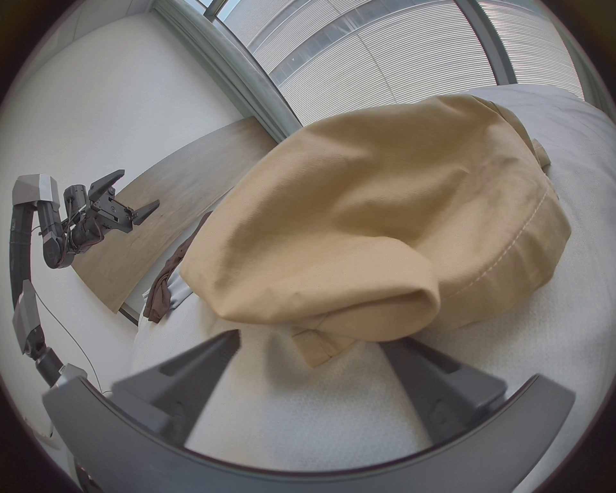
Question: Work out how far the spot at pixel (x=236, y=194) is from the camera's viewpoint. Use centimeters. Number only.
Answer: 9.7

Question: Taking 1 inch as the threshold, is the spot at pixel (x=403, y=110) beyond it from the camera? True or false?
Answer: True.

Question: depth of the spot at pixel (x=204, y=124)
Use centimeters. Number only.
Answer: 87.9

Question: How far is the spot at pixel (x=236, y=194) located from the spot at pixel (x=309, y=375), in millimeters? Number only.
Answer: 113

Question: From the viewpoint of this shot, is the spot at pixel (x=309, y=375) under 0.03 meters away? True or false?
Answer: False.

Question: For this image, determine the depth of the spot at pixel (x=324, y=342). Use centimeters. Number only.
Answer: 8.2

